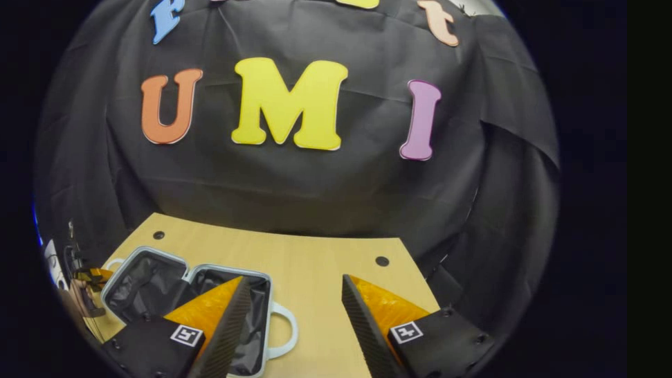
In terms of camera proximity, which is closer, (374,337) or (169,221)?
(374,337)

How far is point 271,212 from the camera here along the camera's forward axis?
0.777 meters

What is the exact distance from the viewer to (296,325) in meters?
0.398

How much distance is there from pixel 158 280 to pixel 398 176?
872 millimetres

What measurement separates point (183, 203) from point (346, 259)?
71.4 cm

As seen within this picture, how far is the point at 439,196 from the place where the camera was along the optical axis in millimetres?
875

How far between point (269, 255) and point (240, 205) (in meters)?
0.243

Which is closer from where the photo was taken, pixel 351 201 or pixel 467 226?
pixel 351 201

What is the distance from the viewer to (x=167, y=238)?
0.600 m

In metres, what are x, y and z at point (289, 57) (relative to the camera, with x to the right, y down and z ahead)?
(-0.129, -0.483, 0.568)

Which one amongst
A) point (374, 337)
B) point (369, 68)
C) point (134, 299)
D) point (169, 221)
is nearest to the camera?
point (374, 337)

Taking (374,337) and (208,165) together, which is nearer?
(374,337)

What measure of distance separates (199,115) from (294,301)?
0.766 meters

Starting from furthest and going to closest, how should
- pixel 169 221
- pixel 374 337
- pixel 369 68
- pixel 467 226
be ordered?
pixel 467 226, pixel 169 221, pixel 369 68, pixel 374 337

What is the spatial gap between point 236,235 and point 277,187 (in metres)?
0.272

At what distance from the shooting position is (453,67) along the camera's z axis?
0.658m

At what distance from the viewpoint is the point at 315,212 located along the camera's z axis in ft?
2.612

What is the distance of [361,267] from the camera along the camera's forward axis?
28.03 inches

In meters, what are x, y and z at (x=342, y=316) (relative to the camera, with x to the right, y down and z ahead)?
(0.034, 0.387, 0.490)

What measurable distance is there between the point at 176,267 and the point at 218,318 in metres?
0.545

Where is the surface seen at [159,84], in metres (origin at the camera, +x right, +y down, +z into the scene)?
(-0.686, -0.487, 0.553)

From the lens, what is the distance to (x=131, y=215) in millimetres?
759

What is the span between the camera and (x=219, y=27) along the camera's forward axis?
1.621ft
